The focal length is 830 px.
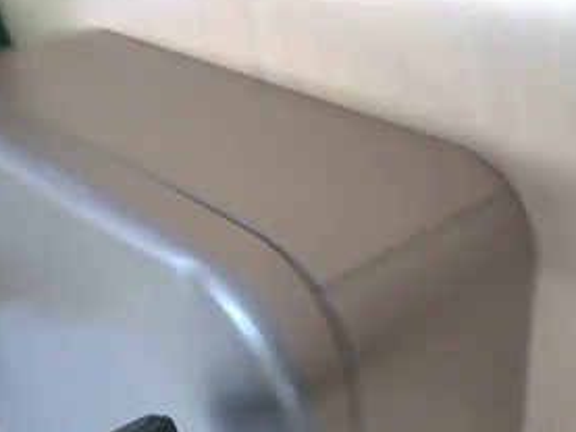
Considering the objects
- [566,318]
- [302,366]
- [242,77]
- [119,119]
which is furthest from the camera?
[242,77]

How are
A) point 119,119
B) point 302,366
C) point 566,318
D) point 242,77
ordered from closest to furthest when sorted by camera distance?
point 302,366, point 566,318, point 119,119, point 242,77

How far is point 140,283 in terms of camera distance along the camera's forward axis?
0.507ft

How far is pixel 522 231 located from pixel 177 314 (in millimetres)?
68

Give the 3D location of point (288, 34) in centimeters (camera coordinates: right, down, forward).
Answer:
(0.1, -4.2, 20.3)

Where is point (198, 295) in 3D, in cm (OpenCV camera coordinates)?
(-1.4, 1.3, 13.8)

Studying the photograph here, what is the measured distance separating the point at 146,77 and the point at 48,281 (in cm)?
5.9

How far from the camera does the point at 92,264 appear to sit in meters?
0.169

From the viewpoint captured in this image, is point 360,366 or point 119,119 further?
point 119,119

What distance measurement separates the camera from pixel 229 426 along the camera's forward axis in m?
0.149

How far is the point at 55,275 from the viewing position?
18.7 cm

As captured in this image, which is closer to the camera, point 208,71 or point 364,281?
point 364,281

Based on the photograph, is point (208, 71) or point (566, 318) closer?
point (566, 318)

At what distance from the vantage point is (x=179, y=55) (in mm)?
237

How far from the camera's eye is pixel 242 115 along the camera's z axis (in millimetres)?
192

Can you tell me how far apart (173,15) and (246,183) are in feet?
0.307

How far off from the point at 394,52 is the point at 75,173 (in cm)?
6.8

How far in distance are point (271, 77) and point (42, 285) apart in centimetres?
7.4

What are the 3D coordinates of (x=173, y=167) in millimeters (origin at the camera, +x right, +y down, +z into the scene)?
(-22, -9, 169)

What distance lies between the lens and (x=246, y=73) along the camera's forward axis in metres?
0.221

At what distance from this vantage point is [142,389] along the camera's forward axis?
17.5 centimetres

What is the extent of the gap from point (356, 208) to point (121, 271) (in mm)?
45

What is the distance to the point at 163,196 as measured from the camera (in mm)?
157
